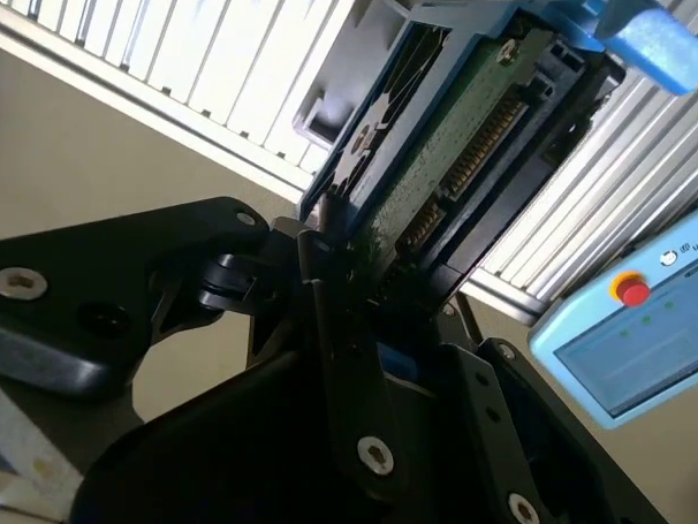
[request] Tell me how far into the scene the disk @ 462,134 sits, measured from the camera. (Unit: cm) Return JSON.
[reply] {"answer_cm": 11.0}
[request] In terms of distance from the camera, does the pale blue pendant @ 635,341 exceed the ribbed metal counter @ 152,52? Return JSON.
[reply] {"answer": true}
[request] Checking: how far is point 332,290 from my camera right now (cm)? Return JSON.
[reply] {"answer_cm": 10.2}
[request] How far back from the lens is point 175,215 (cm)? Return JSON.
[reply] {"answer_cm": 10.0}
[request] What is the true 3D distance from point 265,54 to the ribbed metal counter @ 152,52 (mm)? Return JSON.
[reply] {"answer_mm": 105}
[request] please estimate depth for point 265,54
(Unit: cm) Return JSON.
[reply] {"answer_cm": 41.2}
